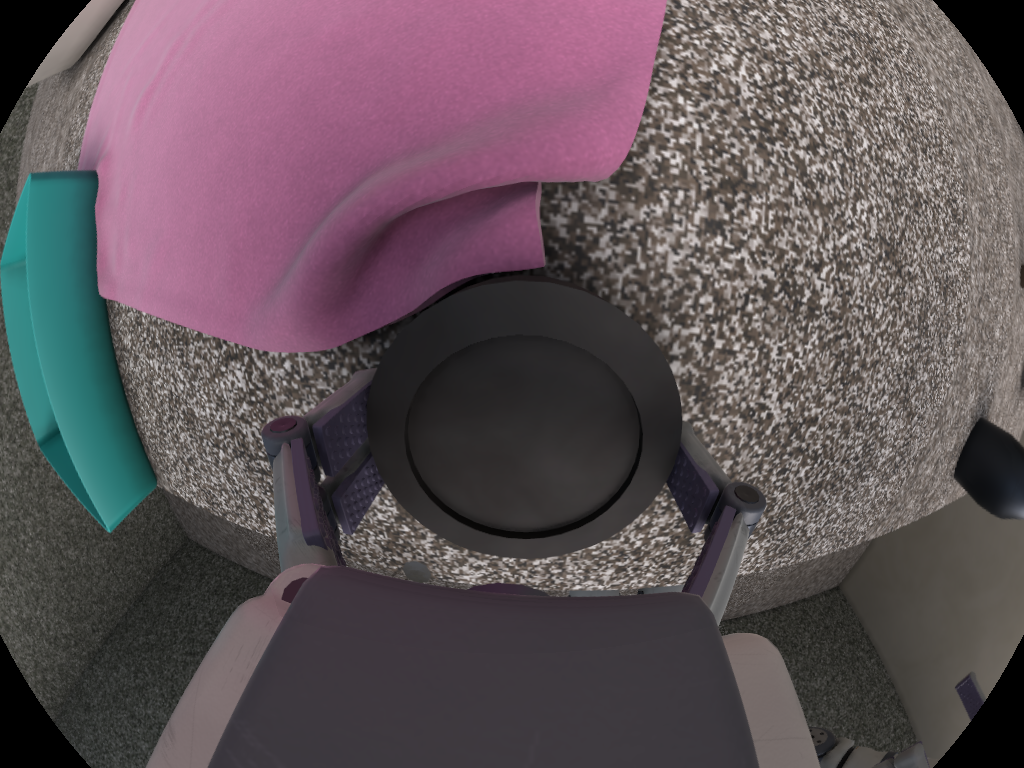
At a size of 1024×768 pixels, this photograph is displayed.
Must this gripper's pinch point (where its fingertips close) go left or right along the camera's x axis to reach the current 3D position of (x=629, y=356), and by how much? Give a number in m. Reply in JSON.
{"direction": "right", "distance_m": 0.030}

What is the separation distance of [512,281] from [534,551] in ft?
0.341

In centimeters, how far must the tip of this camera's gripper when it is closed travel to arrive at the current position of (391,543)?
13.7

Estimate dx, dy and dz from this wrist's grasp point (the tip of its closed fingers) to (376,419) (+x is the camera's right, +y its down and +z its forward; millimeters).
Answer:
(-50, -8, -21)

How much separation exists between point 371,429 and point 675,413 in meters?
0.103

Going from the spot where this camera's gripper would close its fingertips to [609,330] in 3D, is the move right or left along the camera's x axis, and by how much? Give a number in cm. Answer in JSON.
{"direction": "right", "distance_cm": 2.4}

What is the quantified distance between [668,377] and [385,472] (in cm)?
10.3

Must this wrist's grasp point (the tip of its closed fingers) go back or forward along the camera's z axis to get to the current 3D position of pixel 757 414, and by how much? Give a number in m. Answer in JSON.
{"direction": "forward", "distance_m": 0.019}

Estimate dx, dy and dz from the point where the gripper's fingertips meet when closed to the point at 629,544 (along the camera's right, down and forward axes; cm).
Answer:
(6.8, 7.8, 5.5)

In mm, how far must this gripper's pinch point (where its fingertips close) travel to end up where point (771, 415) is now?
138

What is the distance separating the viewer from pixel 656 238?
12.5 cm

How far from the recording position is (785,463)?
0.160 m

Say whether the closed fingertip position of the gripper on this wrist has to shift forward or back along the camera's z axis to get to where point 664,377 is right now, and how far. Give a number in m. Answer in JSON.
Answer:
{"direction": "back", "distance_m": 0.032}

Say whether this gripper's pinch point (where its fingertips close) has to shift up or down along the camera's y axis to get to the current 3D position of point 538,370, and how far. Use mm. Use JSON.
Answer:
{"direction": "up", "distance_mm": 24}

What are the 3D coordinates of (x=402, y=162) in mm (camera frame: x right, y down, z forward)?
(-42, -85, 109)

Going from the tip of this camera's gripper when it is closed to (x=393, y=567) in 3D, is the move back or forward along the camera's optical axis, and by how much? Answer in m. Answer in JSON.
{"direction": "forward", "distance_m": 0.078}

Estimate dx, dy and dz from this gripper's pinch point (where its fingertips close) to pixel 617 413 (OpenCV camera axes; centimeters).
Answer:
(3.0, -1.1, -2.4)

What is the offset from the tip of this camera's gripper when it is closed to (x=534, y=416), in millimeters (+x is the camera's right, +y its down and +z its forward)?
(3, -10, -22)

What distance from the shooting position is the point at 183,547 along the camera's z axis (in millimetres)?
1578

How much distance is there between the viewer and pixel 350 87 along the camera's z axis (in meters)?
0.101
